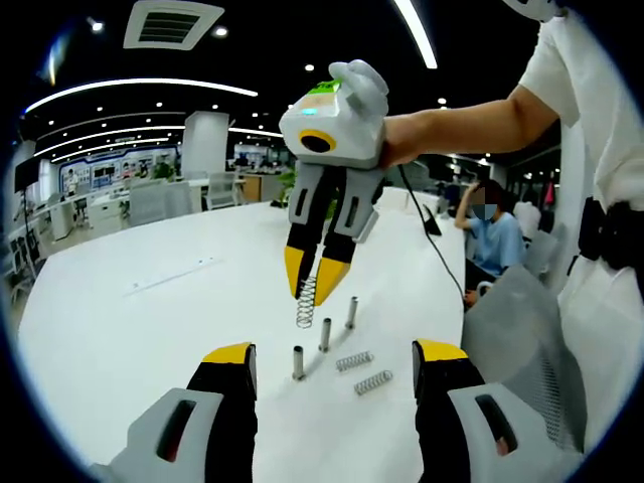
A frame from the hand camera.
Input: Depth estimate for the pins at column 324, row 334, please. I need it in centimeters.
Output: The camera is 27.4 cm from the pins at column 324, row 334.
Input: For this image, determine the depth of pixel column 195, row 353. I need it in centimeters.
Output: 23.4 cm from the camera.
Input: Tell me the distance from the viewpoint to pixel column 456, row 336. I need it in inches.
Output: Its depth is about 12.5 in.
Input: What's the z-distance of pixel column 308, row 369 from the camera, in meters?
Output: I'd say 0.251 m.
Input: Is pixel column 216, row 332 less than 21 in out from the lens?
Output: yes
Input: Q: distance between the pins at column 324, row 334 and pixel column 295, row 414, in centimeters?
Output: They're about 11.8 cm apart.
